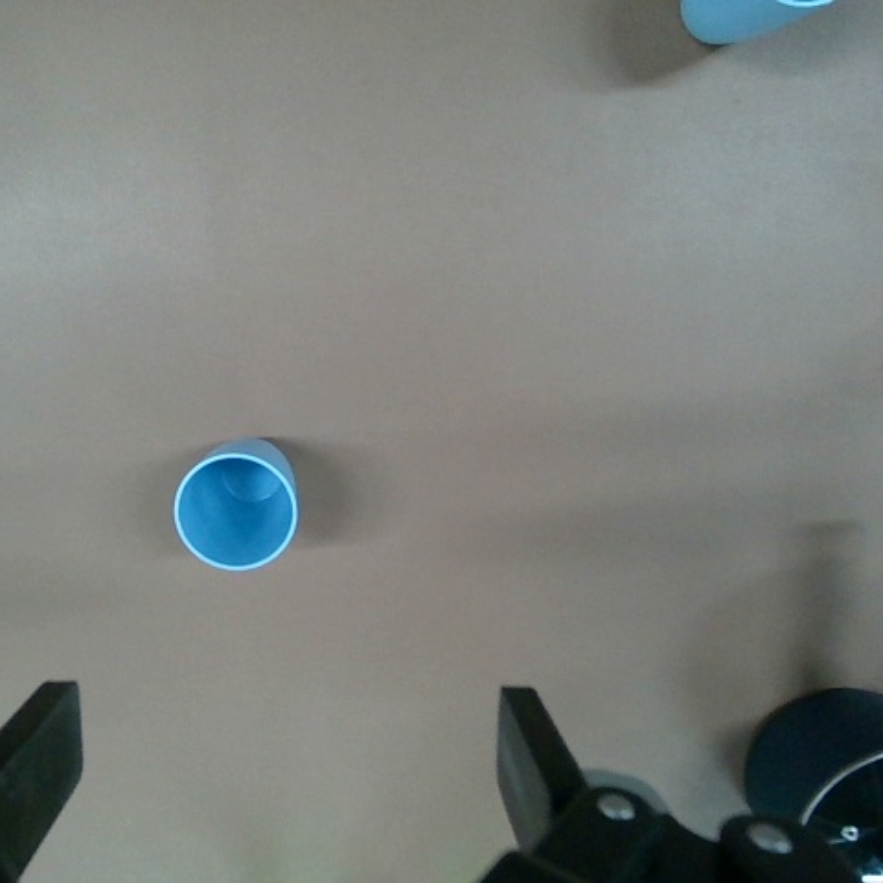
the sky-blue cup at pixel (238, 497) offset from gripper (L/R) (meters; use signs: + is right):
-0.067
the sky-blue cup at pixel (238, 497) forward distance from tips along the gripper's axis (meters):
0.389
